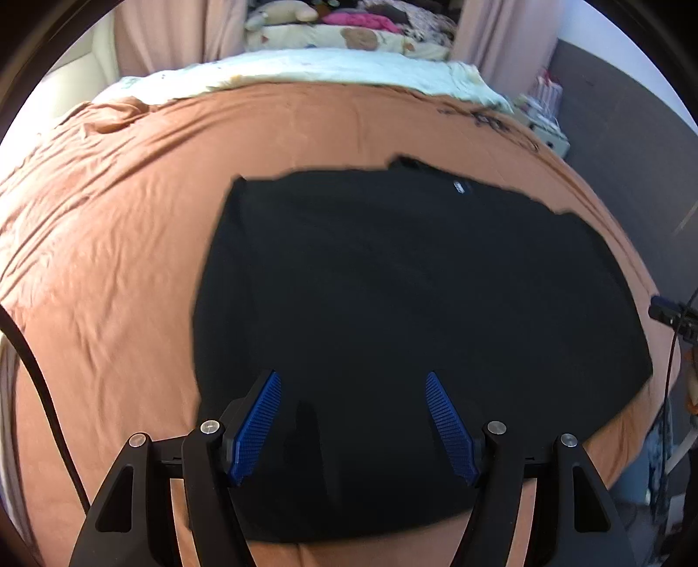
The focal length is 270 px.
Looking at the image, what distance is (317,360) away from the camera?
0.554 ft

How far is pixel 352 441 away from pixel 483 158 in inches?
20.34

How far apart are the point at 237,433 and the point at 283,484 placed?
0.293ft

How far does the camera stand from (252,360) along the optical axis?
0.160m

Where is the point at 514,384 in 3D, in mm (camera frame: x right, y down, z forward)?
(134, 68, 181)

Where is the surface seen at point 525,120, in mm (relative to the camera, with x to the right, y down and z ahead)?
(941, -968, 953)

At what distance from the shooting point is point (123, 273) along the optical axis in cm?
20.6

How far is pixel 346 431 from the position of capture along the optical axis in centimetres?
14.8

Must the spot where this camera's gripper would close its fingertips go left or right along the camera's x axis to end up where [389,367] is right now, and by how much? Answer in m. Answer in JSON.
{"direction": "right", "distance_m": 0.027}

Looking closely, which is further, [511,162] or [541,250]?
[511,162]

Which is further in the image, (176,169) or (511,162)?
(511,162)

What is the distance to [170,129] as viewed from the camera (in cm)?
39.2

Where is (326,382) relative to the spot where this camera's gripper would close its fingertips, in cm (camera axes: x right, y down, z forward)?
(-1.5, 1.6, 3.2)

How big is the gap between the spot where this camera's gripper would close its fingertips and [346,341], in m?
0.048

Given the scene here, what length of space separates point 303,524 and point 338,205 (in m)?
0.259

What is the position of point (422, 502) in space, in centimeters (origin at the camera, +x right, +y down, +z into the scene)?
(4.6, 12.6, 12.9)

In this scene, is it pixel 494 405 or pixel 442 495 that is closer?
pixel 442 495

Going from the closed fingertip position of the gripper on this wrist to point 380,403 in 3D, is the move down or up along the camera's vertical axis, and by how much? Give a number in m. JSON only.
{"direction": "down", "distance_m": 0.030}

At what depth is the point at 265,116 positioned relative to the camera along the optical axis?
0.425 meters

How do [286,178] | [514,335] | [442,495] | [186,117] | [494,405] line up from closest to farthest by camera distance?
[442,495]
[494,405]
[514,335]
[286,178]
[186,117]

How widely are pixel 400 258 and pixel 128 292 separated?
0.263 meters

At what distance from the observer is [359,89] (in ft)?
1.829

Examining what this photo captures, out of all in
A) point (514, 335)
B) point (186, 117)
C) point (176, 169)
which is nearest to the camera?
point (514, 335)

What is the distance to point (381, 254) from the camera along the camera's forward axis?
224 mm

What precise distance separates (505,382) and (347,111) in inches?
21.92

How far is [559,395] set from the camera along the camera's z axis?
0.177 m

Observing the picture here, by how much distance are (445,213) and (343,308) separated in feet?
0.561
